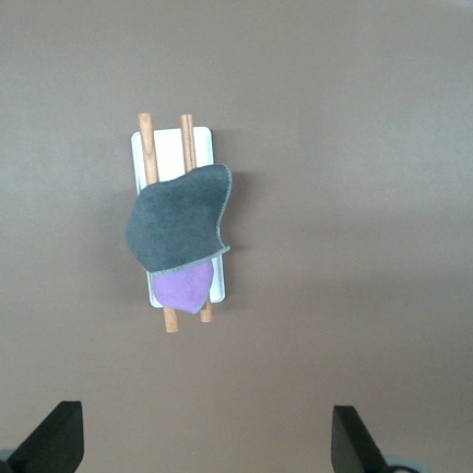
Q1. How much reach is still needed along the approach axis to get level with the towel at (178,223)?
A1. About 306 mm

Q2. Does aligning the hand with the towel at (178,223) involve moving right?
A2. Nope

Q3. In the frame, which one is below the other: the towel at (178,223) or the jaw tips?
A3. The jaw tips

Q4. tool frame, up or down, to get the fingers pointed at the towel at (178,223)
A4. Up

